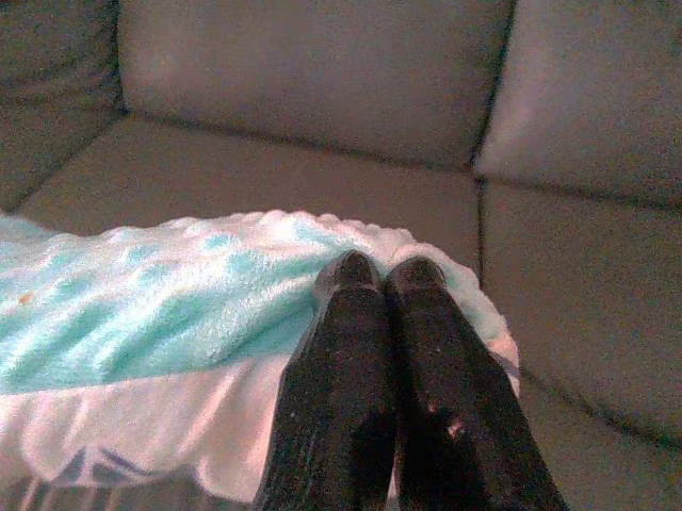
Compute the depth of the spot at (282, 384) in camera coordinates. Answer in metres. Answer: About 0.06 m.
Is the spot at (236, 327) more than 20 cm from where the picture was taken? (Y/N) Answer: N.
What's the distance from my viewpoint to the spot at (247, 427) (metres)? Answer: About 0.10 m.
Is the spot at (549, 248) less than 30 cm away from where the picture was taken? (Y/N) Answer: N.
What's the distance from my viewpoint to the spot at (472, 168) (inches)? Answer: About 25 in.
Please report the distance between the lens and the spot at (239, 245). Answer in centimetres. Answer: About 11 cm.
